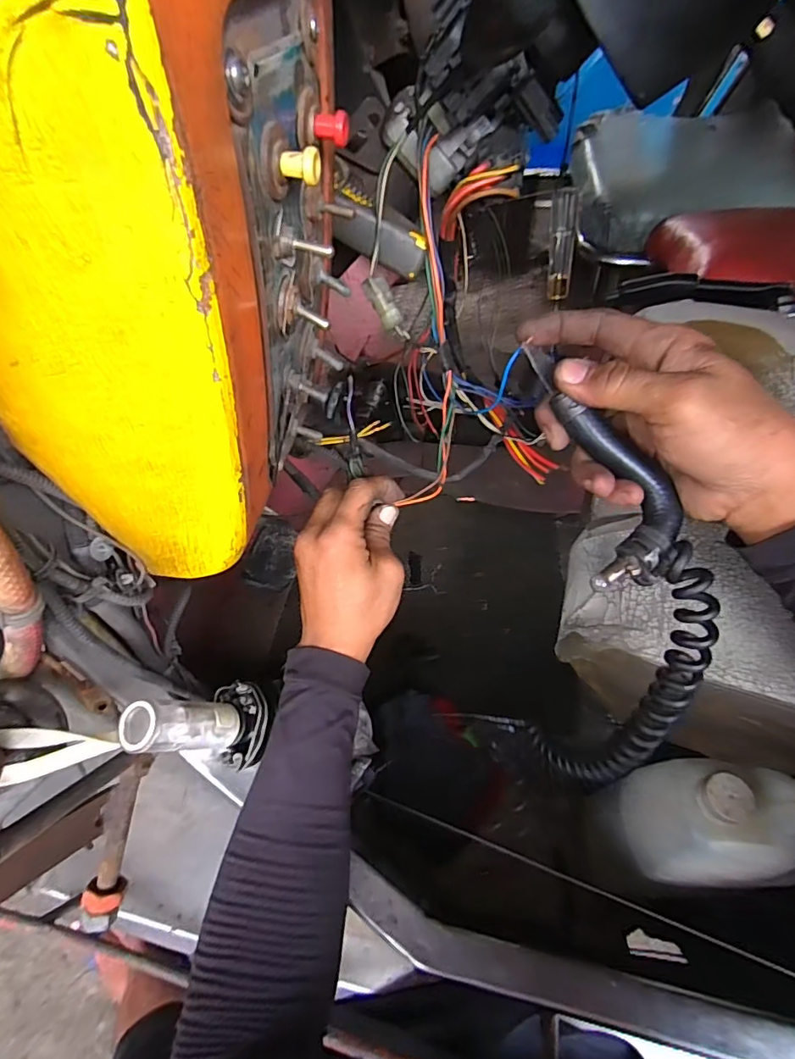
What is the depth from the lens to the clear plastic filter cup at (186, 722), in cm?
35.4
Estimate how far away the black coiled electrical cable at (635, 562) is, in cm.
30.3
